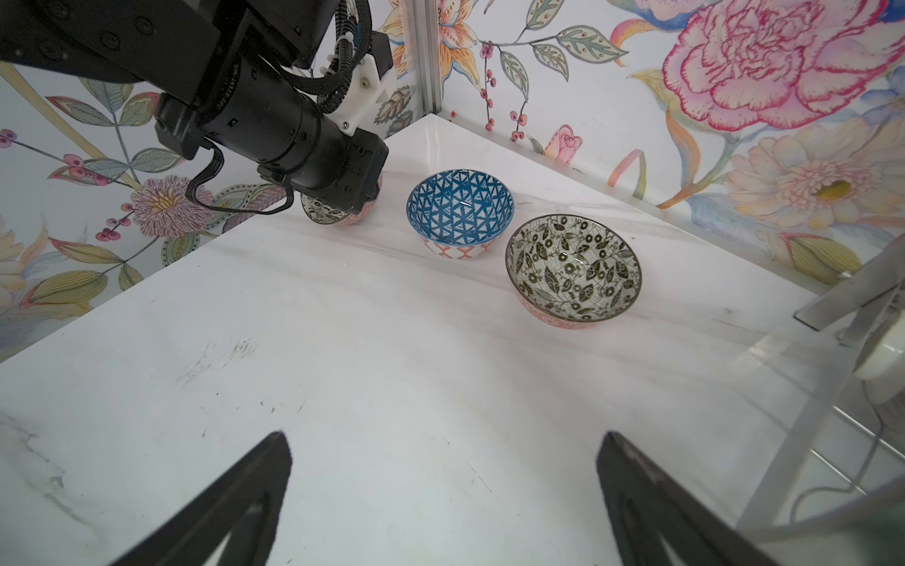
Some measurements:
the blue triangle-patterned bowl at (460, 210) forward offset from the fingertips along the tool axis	32 cm.
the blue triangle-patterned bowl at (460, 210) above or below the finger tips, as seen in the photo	Above.
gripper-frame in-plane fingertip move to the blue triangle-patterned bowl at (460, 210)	Right 3 cm and down 3 cm.
